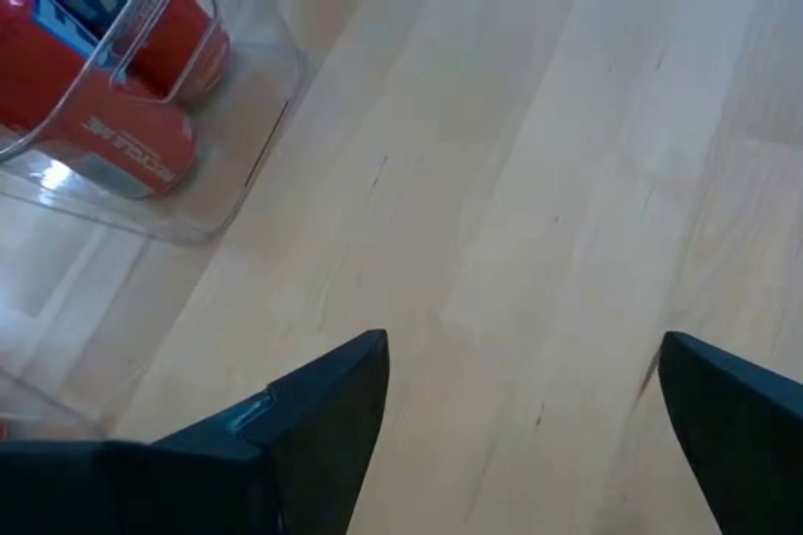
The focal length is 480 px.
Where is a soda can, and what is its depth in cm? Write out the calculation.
Pixel: (122, 138)
Opposite edges: (48, 154), (105, 54)
Size in the image = √((105 - 48)² + (154 - 54)²) = 115 px
Actual size ≈ 5.7 cm
Depth = focal length × actual size / size in the image = 480 × 5.7 / 115 = 23.8 cm
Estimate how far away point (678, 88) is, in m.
0.247
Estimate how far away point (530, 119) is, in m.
0.258
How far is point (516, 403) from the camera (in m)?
0.211
